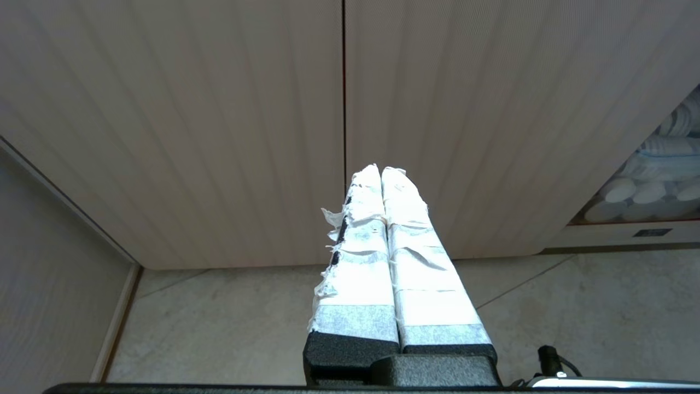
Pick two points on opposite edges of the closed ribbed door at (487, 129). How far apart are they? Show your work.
Real span ≈ 41.5 cm
Opposite edges: (347, 129), (654, 129)
Span in the image = 654 − 347 = 307 px
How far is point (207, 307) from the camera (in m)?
0.754
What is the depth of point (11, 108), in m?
0.400
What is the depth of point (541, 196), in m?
0.598
